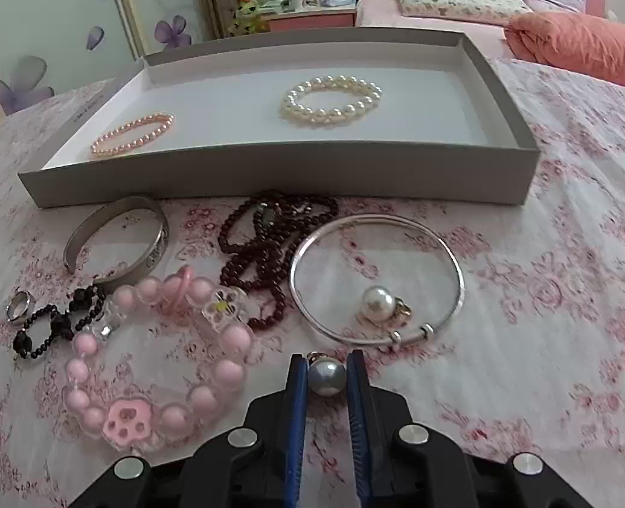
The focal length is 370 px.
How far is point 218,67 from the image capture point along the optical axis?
0.33m

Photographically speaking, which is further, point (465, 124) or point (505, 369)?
point (465, 124)

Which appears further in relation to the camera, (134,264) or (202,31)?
(202,31)

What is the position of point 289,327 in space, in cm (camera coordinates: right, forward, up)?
(-0.9, 14.1, -2.8)

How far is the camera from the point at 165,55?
1.076ft

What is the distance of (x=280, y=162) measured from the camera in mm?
170

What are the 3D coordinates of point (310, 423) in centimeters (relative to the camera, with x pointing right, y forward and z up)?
(-0.1, 11.5, -5.6)

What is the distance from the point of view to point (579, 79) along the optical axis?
285mm

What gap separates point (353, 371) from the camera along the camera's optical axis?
10.5cm

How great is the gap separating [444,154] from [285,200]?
0.255 feet

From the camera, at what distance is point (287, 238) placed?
16.9 cm

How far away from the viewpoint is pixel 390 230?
0.17 meters

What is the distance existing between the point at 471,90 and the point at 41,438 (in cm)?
34.3

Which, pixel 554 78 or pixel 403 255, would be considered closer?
pixel 403 255

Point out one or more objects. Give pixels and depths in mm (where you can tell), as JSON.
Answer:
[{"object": "grey tray", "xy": [280, 181], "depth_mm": 180}, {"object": "silver cuff", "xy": [117, 241], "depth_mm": 187}, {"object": "bedspread", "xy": [600, 332], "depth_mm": 118}, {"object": "pink bead bracelet", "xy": [159, 362]}, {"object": "pink pearl bracelet", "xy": [132, 134]}, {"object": "thin silver bangle", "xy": [377, 278]}]

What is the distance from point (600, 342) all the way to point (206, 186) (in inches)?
7.91

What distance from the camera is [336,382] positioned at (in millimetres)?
115

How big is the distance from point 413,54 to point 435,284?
24.4 centimetres
